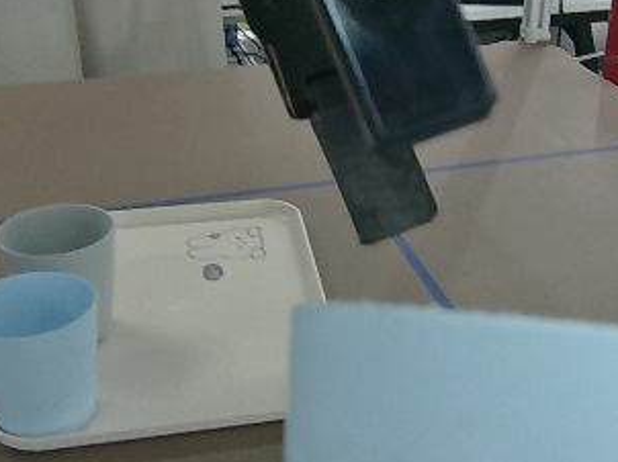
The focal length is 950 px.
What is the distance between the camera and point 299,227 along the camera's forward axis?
2.718 ft

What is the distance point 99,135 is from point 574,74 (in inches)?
23.97

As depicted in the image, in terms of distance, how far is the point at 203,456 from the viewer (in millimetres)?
580

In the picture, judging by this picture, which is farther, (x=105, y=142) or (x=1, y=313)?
(x=105, y=142)

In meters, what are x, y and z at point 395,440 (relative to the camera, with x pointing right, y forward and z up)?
(0.009, 0.093, -0.021)

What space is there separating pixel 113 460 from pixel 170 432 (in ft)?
0.12

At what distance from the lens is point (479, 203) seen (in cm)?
88.1

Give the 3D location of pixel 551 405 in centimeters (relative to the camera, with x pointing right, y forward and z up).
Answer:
(2.3, 8.7, -1.6)

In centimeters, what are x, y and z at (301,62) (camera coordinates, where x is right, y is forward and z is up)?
(-0.2, 28.1, 5.0)

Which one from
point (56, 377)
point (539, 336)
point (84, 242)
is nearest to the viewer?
point (539, 336)

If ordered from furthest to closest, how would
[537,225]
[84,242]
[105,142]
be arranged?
[105,142], [537,225], [84,242]

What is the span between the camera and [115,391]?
64.0cm

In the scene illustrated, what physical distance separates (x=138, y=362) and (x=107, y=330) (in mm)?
45

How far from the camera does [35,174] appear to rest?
3.171ft

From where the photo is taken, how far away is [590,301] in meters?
0.72

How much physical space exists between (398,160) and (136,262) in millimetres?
537

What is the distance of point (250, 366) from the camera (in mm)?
658

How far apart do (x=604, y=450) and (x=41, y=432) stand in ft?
1.80

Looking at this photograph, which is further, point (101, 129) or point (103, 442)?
point (101, 129)

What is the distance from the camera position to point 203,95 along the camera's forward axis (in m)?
1.17

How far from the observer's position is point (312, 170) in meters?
0.96

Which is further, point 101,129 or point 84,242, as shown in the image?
point 101,129
